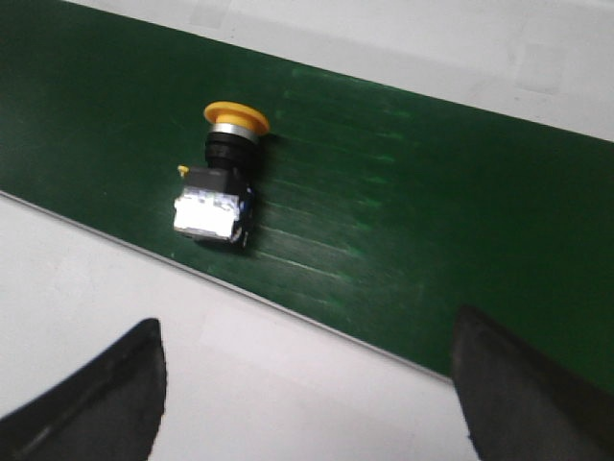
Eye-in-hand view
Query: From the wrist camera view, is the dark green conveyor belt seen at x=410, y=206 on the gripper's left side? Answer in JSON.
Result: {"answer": false}
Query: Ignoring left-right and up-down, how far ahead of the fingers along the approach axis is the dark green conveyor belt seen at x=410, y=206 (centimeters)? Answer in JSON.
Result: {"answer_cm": 16}
